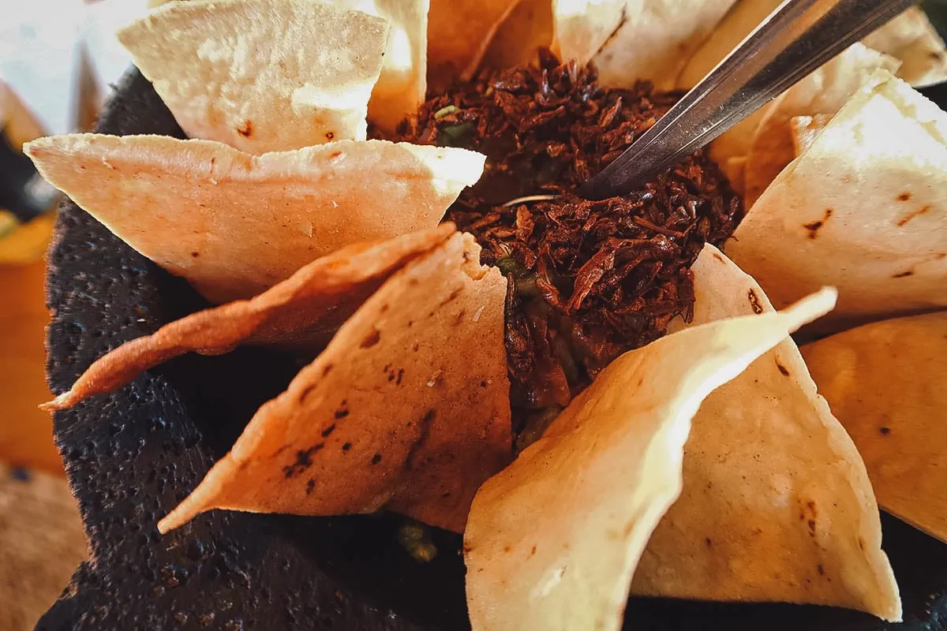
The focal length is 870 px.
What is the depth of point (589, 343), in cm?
19.0
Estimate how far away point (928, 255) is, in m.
0.172
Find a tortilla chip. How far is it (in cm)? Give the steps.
Position in the image: (250, 199)
Endpoints: (42, 172), (454, 199)
Size in pixels = √((454 - 42)² + (199 - 172)²) = 413 px
Actual size ≈ 7.5 cm
Distance = focal length · actual size / size in pixels = 870 · 7.5 / 413 = 15.8 cm
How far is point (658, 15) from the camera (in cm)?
21.1
